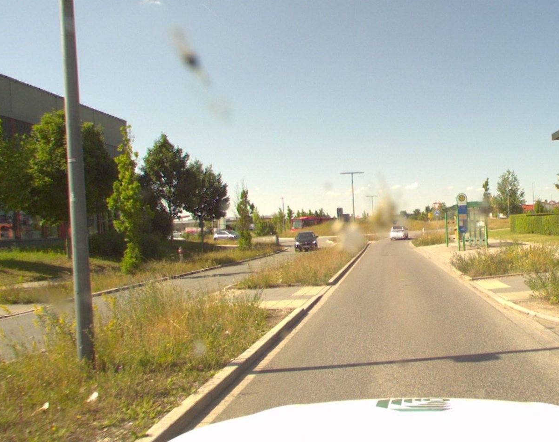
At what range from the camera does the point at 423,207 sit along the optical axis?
46.3 meters

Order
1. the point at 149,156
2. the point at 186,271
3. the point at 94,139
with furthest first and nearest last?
1. the point at 149,156
2. the point at 94,139
3. the point at 186,271

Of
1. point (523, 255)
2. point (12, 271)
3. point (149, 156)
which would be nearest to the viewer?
point (523, 255)

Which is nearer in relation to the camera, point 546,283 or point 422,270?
point 546,283

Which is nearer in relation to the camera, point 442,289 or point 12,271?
point 442,289

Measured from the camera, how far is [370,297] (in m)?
10.0

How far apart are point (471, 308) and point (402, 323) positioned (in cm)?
177

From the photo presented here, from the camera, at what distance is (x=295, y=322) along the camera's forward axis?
25.3ft

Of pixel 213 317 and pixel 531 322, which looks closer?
pixel 531 322

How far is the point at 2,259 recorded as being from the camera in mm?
27766

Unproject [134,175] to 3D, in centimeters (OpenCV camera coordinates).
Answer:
(-545, -180, 2063)

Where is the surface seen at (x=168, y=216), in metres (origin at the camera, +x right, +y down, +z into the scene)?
(-8.43, -0.37, 41.40)

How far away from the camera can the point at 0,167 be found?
22563 mm

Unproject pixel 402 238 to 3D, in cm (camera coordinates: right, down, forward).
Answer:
(1297, 189, 4597)

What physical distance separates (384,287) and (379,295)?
1384 millimetres

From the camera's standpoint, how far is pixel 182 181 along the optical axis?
41.0 meters

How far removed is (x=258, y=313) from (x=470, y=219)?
22039mm

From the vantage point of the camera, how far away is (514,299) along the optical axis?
7859 millimetres

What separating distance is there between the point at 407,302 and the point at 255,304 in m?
3.16

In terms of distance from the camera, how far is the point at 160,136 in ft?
134

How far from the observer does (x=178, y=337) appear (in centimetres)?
593

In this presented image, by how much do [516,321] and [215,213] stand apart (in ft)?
140

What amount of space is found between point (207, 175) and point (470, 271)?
1495 inches
